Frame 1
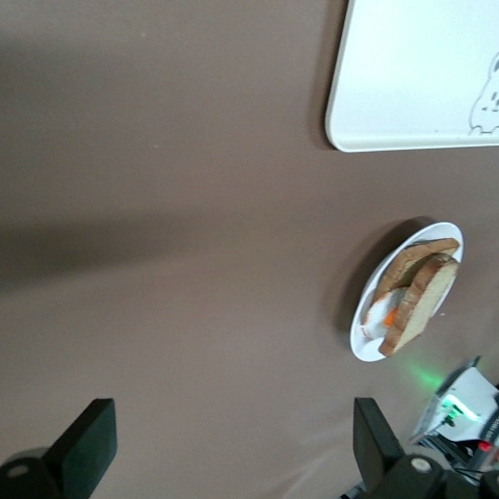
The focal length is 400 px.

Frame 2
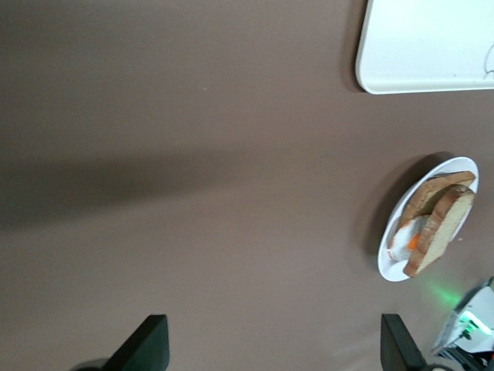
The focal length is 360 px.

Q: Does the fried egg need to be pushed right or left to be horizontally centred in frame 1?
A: left
